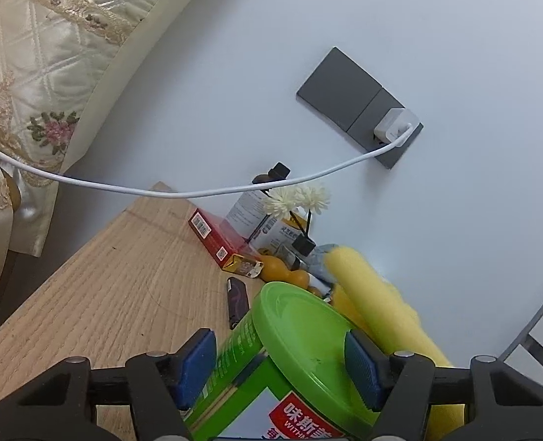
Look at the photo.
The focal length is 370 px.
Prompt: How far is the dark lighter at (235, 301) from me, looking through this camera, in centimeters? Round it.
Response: 30

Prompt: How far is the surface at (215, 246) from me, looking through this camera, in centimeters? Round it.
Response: 37

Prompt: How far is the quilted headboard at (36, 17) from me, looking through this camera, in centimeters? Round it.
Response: 28

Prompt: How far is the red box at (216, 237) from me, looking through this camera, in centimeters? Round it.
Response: 38

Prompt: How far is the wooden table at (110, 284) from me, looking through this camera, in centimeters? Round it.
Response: 22

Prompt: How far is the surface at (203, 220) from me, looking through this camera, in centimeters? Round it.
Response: 40

